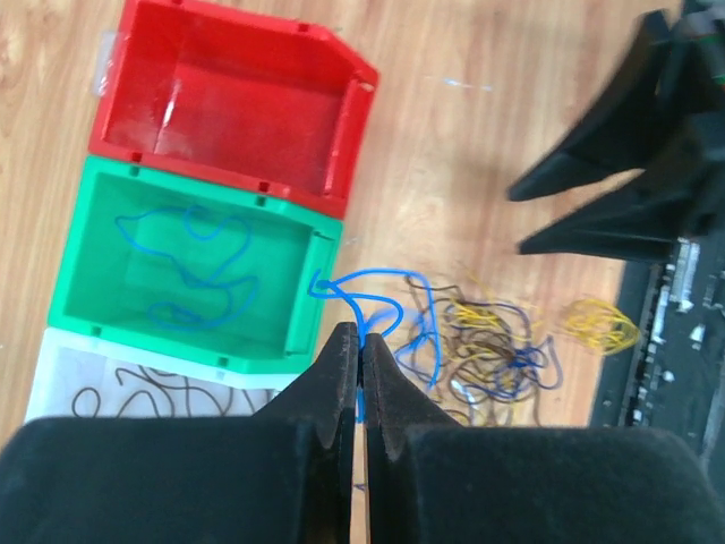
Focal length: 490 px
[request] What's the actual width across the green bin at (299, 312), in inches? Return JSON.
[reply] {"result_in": 4.6}
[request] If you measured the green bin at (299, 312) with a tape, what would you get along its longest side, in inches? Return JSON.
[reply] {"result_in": 6.9}
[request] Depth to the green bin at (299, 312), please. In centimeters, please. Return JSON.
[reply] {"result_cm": 36.5}
